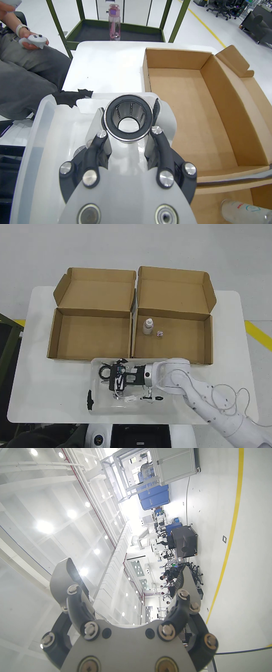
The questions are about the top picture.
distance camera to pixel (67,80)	29.9 cm.
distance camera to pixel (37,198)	17.4 cm.
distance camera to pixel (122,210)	4.7 cm.
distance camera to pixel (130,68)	34.1 cm.
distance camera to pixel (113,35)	66.7 cm.
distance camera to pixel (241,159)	22.2 cm.
